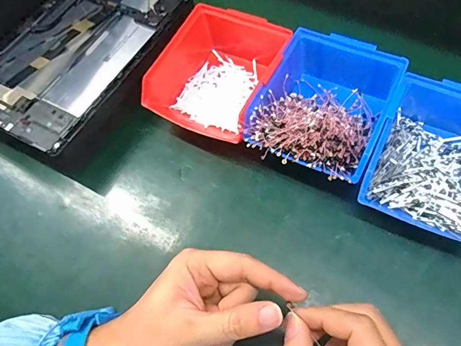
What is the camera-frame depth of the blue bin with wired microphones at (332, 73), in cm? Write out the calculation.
Opposite edges: (351, 39), (299, 165)
Actual size across the line of sight ≈ 13.9 cm
Size in pixels = √((351 - 299)² + (165 - 39)²) = 136 px
Focal length ≈ 360 px
Depth = focal length × actual size / size in pixels = 360 × 13.9 / 136 = 36.8 cm
